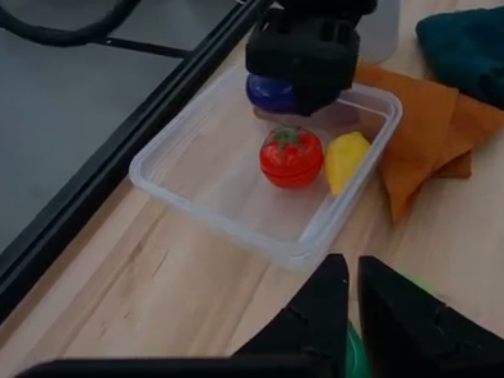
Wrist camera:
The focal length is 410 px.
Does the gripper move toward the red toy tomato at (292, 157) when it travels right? No
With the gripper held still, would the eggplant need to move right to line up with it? Yes
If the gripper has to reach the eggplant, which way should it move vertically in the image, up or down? Up
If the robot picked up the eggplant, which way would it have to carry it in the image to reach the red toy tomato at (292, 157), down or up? Down
